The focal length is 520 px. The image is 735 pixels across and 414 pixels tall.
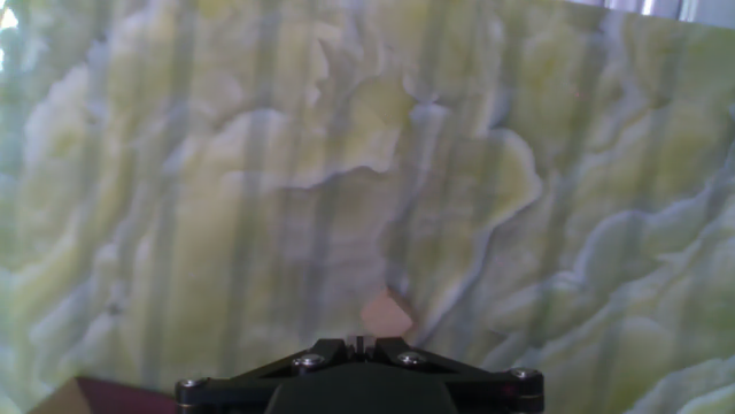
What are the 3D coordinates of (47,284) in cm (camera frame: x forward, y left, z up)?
(27.0, 16.7, -4.3)

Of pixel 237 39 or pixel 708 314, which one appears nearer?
pixel 237 39

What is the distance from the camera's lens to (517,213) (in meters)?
0.269

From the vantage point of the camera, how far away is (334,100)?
0.850ft

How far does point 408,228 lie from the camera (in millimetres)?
269

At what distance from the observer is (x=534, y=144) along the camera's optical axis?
0.264m

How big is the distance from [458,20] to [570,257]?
0.134 metres

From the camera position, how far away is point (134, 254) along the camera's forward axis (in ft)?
0.881

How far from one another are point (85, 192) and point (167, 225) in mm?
43

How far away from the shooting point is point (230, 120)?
260 millimetres

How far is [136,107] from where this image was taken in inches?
10.16

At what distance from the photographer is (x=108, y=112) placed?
0.258 meters

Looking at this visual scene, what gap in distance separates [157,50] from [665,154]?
10.20 inches

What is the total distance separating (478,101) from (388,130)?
47 millimetres

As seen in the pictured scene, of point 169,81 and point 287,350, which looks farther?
point 287,350

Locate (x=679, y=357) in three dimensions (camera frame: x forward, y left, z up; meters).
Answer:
(0.280, -0.166, -0.083)

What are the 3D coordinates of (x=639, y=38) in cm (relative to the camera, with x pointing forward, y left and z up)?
(25.7, -13.2, 8.1)

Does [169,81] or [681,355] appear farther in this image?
[681,355]

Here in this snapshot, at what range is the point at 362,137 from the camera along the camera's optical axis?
0.860 feet

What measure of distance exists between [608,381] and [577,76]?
0.163 meters

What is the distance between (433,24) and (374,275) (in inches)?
5.11
